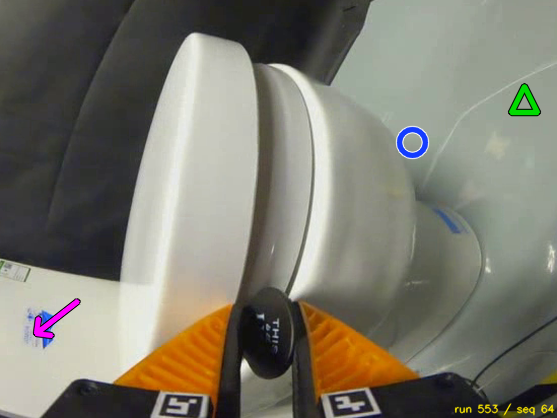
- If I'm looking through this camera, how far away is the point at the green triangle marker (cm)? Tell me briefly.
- The camera is 27.4 cm from the point at the green triangle marker.
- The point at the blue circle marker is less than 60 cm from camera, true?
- yes
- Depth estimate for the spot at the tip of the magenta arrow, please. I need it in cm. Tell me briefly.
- Estimated at 31.5 cm.
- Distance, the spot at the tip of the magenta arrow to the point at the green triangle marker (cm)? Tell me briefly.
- Somewhere around 66.4 cm.
